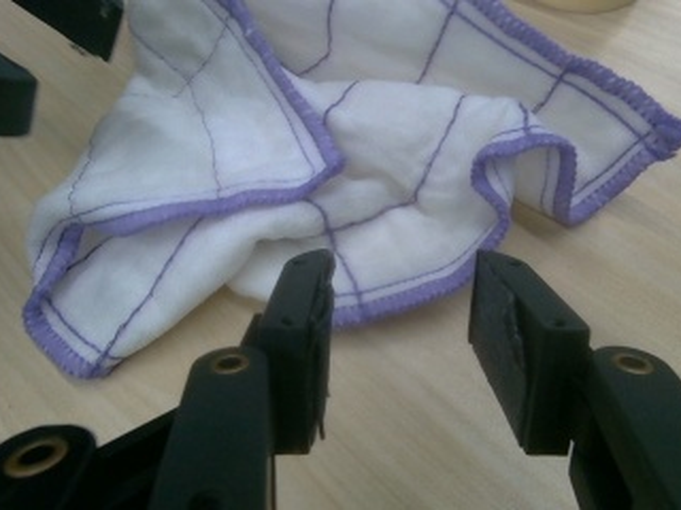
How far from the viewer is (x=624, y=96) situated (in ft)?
0.491

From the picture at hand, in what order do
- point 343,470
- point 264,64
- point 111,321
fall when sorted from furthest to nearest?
point 264,64 > point 111,321 > point 343,470

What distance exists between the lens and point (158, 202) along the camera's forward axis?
0.486 ft

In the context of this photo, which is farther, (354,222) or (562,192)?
(354,222)

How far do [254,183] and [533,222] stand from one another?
101 mm

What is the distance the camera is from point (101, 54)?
15.2 cm

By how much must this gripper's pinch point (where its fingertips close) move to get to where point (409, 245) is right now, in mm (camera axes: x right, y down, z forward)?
(10, -10, 46)

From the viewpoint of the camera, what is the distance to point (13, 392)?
15.6 centimetres

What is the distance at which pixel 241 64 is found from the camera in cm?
18.2

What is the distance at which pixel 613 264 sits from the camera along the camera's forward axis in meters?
0.156

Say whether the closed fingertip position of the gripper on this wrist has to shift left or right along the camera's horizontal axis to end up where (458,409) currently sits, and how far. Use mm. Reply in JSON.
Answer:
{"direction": "right", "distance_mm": 23}

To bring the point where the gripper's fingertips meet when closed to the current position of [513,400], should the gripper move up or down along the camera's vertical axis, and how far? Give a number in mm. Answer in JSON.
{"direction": "down", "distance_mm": 17}

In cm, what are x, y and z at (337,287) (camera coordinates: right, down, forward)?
(-0.1, 1.1, 15.4)

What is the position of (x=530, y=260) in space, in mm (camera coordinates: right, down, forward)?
(67, 2, 160)

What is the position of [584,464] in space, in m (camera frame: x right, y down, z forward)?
(0.034, 0.029, 0.063)

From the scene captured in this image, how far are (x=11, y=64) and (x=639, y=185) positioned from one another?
201 mm

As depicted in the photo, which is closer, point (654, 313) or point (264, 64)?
point (654, 313)

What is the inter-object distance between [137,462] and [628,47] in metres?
0.248

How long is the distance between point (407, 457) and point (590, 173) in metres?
0.117

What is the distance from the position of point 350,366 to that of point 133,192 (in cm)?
8.9

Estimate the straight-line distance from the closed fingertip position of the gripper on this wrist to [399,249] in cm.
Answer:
4.7

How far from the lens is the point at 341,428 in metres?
0.140

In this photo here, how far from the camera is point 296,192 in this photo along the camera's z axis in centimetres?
15.6

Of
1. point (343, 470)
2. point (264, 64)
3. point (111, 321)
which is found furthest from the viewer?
point (264, 64)

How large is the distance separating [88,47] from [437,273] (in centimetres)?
13.4

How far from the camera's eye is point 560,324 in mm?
68

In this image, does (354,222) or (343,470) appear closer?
(343,470)
